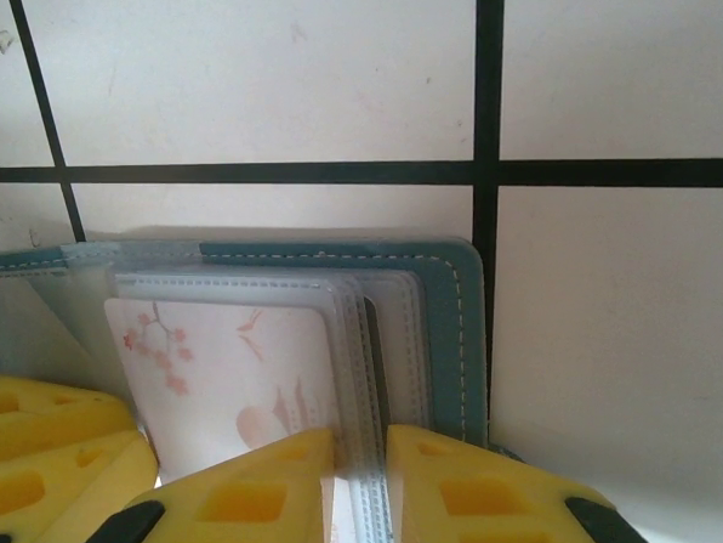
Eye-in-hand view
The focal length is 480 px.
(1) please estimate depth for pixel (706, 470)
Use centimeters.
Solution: 7.9
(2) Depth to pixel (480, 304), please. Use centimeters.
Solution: 8.2
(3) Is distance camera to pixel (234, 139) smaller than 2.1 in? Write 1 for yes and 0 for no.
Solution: 0
